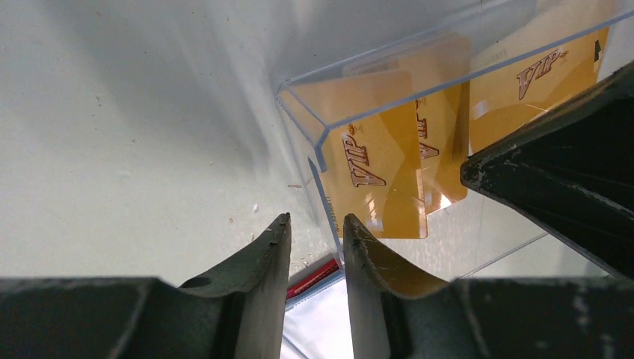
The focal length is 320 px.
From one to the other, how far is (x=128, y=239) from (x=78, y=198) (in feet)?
0.092

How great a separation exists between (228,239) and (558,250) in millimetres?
292

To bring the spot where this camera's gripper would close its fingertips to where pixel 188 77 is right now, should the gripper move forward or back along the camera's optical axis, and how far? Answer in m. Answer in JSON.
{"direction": "back", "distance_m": 0.023}

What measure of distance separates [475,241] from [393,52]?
0.162 m

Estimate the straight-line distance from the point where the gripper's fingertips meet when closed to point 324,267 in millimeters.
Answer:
61

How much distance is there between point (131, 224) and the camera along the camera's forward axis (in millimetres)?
147

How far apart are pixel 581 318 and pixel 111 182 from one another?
6.09 inches

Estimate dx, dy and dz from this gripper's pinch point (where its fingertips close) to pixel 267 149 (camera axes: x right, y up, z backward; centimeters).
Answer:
(-2.3, 3.3, -0.2)

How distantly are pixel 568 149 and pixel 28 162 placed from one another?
19.5 cm

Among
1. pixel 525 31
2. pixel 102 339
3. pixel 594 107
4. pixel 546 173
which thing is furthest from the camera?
pixel 525 31

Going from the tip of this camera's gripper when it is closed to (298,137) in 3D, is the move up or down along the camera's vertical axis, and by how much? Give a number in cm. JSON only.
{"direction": "up", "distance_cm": 3.9}

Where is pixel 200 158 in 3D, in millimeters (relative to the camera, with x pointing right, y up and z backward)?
(-53, 9, -143)

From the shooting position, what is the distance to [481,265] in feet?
0.848

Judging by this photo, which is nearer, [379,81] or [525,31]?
[379,81]

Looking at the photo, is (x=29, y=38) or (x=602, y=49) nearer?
(x=29, y=38)

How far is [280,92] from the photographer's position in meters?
0.141

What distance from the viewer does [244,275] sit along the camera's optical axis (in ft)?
0.255

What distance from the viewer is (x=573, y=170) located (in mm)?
110

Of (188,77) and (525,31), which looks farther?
(525,31)

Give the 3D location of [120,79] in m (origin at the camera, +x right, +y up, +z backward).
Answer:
(-0.074, 0.037, -0.119)

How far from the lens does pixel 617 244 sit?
10.8cm

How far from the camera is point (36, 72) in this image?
110 mm

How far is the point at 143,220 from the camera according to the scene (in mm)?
148

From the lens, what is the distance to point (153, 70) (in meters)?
0.121

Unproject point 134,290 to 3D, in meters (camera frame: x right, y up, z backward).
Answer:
(-0.019, -0.011, -0.033)

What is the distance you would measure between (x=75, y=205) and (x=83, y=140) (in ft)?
0.098

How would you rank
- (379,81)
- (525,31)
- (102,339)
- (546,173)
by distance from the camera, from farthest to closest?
(525,31), (379,81), (546,173), (102,339)
